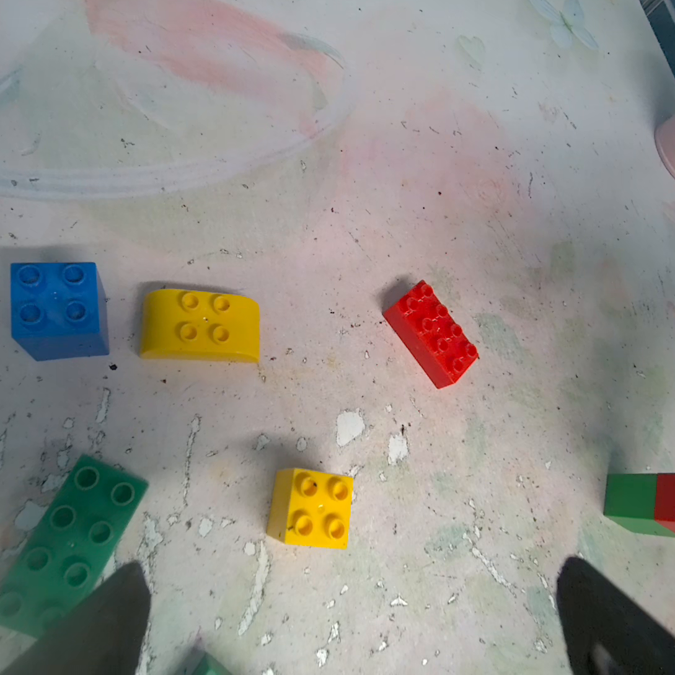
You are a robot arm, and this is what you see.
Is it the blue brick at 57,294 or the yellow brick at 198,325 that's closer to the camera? The blue brick is closer to the camera.
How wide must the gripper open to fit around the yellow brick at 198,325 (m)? Roughly 0.034 metres.
